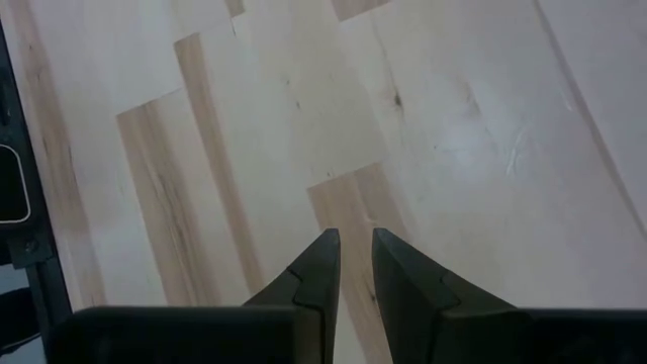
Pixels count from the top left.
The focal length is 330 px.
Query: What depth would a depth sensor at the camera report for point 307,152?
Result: 16.5 centimetres
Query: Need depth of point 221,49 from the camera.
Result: 17.5 centimetres
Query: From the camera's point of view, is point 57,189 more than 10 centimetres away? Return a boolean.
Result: true
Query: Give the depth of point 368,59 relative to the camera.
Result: 16.4 centimetres
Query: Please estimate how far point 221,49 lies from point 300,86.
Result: 4.9 centimetres
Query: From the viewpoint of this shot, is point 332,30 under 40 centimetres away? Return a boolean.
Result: true
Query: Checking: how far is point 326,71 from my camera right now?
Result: 16.7 centimetres
